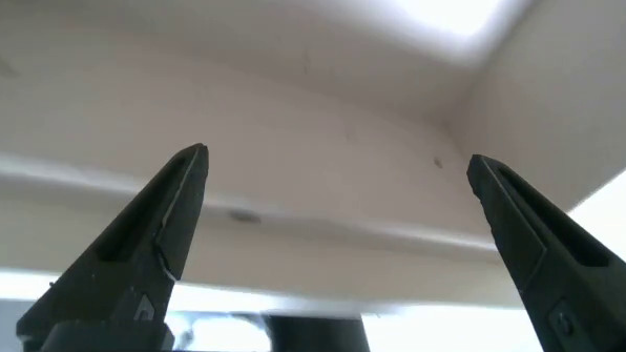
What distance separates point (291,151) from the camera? roughly 19.2 cm
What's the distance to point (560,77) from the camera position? roughly 20.5 cm
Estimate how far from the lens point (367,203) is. roughly 18.3 cm
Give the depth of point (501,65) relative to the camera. roughly 24.4 cm
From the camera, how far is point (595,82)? roughly 18.6 cm
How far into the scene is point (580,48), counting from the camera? roughly 19.6 cm
